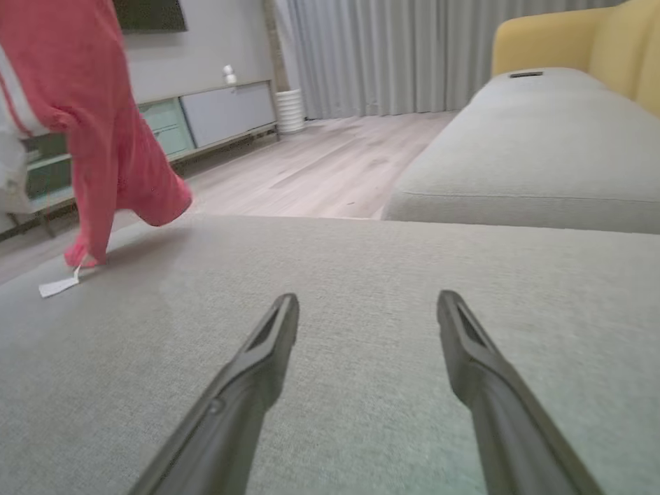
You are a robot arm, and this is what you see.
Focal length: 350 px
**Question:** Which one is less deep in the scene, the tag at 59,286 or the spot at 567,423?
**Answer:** the spot at 567,423

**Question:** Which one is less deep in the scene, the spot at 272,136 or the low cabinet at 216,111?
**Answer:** the low cabinet at 216,111

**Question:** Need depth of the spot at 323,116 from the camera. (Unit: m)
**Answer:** 4.195m

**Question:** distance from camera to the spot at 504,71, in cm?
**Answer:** 243.4cm

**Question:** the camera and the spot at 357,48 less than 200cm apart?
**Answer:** no

